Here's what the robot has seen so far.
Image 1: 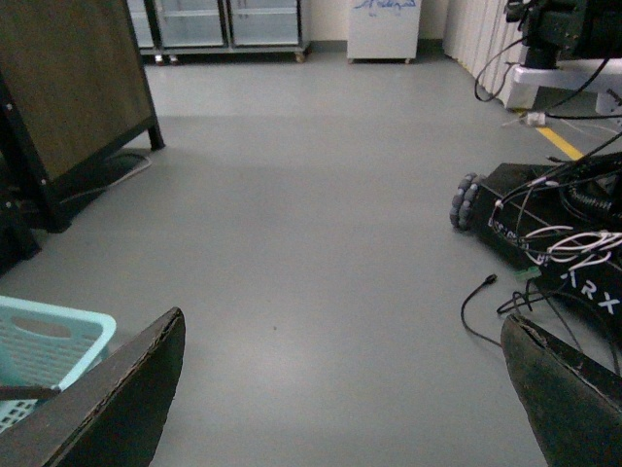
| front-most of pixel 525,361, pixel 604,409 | pixel 604,409 |
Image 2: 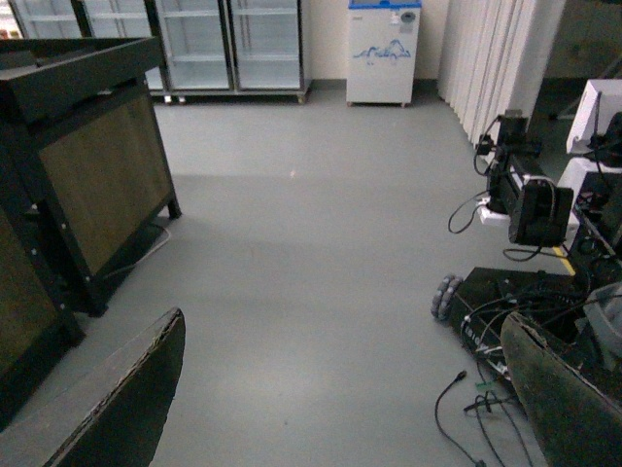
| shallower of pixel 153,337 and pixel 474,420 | pixel 153,337 |
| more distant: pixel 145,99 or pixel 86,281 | pixel 145,99 |
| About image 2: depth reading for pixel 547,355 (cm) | 8 |
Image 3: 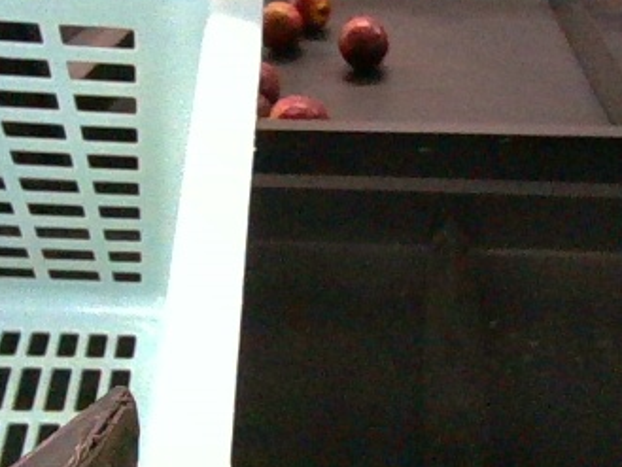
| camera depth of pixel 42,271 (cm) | 38 |
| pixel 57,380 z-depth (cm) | 37 |
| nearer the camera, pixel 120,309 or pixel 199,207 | pixel 199,207 |
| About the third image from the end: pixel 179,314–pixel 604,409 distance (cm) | 9 |
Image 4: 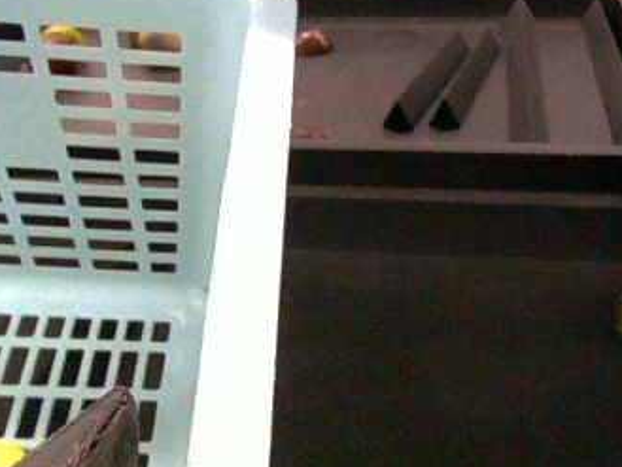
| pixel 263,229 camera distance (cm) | 21 |
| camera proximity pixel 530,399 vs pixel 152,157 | pixel 152,157 |
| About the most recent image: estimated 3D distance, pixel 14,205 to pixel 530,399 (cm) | 44 |
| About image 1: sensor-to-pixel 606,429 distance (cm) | 7 |
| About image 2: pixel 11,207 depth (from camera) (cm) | 93 |
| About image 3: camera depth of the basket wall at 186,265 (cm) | 19 |
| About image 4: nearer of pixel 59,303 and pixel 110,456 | pixel 110,456 |
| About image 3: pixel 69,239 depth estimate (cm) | 36 |
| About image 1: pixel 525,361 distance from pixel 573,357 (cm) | 1 |
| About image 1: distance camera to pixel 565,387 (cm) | 8 |
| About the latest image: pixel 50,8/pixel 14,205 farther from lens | pixel 14,205 |
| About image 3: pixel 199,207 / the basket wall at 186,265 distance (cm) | 2 |
